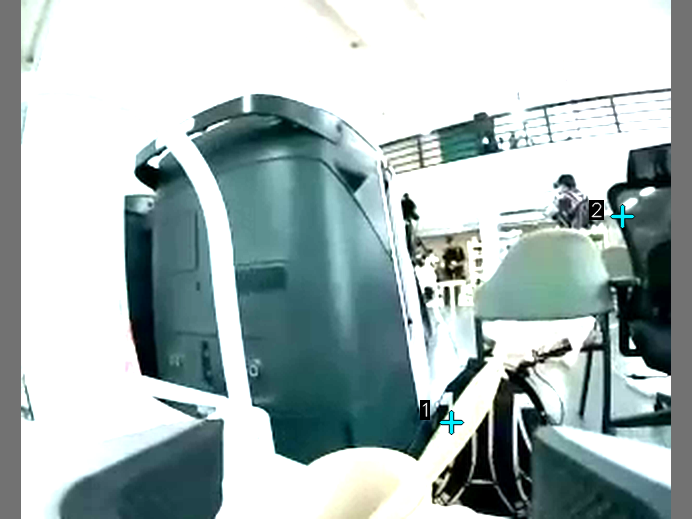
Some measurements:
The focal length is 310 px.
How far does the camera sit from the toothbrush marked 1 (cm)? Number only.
13.4
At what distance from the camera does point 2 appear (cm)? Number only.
95.4
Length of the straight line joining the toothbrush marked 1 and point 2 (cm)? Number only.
133.0
